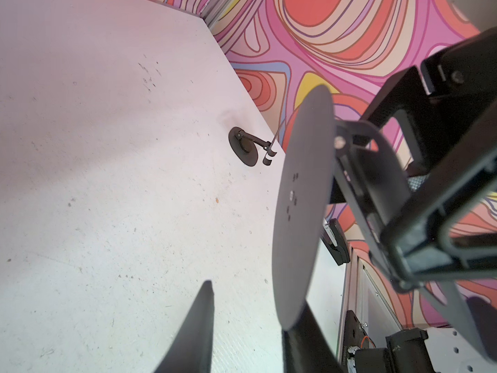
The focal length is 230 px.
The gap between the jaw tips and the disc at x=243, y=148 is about 38 cm.
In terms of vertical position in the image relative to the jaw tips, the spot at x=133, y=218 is further up.
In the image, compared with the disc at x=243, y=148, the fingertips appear lower.
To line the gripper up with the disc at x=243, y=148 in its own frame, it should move 1 cm to the right and 10 cm down.
